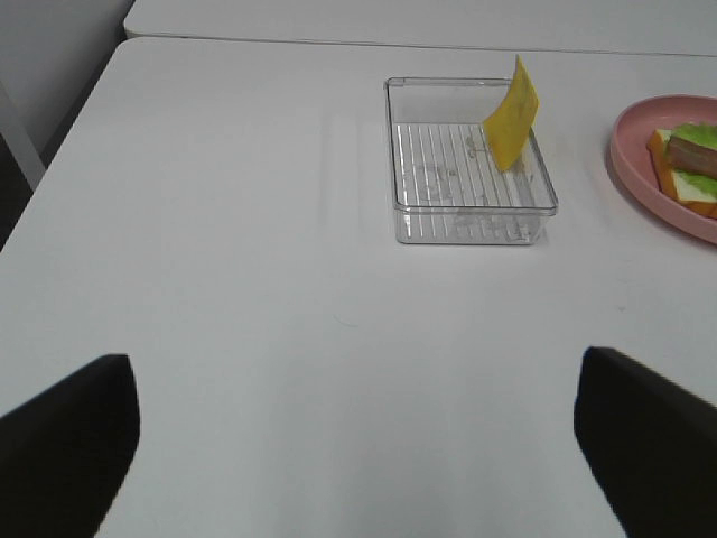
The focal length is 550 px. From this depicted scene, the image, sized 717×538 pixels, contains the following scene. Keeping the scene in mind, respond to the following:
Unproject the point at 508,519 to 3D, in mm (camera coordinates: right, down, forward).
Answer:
(91, 164, 333)

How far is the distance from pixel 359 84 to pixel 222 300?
326mm

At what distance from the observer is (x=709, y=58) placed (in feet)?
2.30

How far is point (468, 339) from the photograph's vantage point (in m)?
0.42

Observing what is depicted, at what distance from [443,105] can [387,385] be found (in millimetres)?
319

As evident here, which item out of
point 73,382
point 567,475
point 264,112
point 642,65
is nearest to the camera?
point 73,382

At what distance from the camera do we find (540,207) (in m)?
0.44

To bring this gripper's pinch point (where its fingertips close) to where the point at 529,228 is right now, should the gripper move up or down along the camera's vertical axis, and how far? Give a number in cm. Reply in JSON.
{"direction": "up", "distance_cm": 4.5}

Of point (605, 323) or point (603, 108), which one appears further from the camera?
point (603, 108)

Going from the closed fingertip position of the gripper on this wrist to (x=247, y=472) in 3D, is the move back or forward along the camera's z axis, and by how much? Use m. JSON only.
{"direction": "forward", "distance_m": 0.226}

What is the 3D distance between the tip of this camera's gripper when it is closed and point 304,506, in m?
0.25

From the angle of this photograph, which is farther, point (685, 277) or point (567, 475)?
point (685, 277)

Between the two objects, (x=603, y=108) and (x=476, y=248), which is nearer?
(x=476, y=248)

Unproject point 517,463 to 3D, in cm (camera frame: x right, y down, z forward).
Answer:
(10.3, 14.0, 35.6)

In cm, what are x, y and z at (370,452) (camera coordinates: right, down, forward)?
(0.9, 13.4, 35.7)

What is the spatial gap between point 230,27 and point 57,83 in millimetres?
220

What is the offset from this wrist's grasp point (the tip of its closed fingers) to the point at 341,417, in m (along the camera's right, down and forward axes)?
(-0.010, 0.085, 0.251)

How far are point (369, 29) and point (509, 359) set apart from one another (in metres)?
0.49

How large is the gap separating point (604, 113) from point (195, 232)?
0.46 meters

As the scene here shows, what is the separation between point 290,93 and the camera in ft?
2.04

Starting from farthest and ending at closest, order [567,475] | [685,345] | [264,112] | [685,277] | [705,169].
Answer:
[264,112] > [705,169] > [685,277] > [685,345] > [567,475]

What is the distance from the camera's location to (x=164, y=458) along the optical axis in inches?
13.79

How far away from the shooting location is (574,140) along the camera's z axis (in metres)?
0.58

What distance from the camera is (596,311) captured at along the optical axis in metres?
0.44

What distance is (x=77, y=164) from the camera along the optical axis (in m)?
0.53

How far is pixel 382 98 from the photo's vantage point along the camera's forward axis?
62.1 cm

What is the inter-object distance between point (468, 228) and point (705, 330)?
195 millimetres
